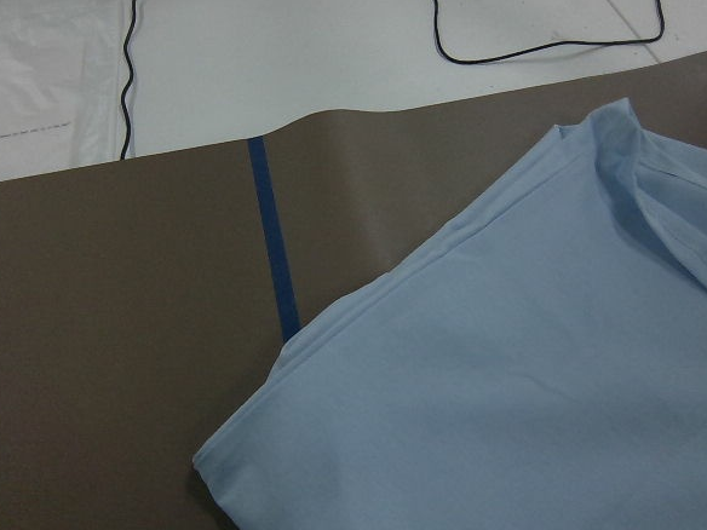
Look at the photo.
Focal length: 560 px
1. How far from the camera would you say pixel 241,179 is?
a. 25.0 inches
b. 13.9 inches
b.
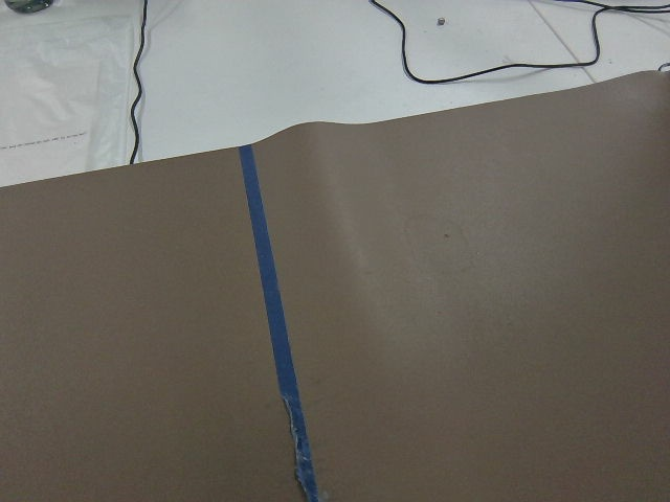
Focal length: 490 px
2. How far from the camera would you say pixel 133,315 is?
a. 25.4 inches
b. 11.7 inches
b.
